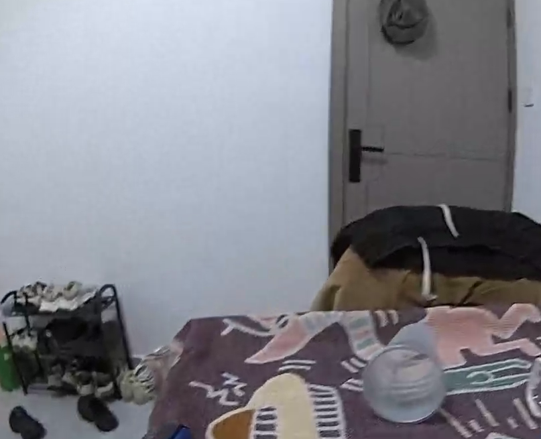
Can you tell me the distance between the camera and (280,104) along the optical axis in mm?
1767

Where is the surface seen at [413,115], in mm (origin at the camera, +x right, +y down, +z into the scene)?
(613, -485, 1738)

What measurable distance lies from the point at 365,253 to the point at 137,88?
1449 mm

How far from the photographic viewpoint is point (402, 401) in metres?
0.37

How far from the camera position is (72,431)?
1483 millimetres

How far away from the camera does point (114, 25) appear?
1732 mm

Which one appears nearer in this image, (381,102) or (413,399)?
(413,399)

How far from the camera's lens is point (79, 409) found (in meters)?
1.59

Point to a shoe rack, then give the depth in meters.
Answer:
[62,336], 1.748 meters

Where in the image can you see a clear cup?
[404,383]

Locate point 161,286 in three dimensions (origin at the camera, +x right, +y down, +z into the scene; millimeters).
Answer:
(-520, 294, 1896)

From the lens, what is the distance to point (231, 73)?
1.76m

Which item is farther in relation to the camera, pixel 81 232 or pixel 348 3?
pixel 81 232

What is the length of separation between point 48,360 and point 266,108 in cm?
156.3

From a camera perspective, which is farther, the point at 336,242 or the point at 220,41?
the point at 220,41

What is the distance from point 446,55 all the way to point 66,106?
177.8cm

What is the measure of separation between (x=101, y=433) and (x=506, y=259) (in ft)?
5.40

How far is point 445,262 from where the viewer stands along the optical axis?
2.555ft

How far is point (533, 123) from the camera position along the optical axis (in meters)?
1.54
